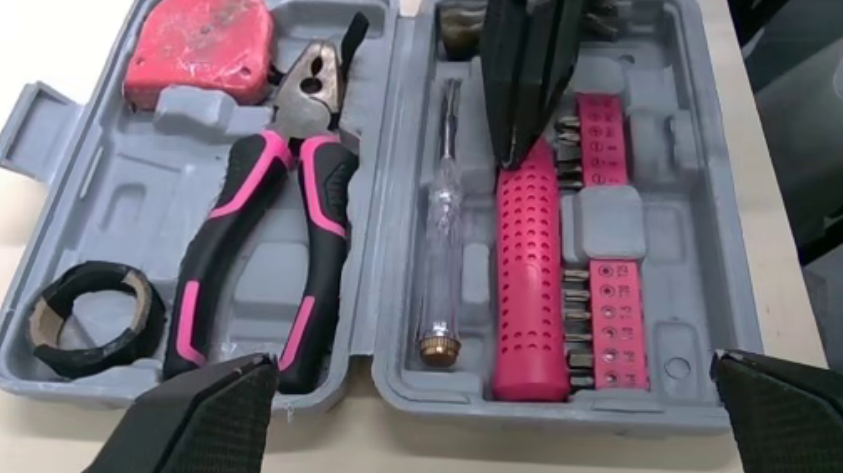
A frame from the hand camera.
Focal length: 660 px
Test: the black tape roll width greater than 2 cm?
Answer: yes
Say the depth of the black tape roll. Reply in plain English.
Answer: The estimated depth of the black tape roll from the camera is 22.9 cm.
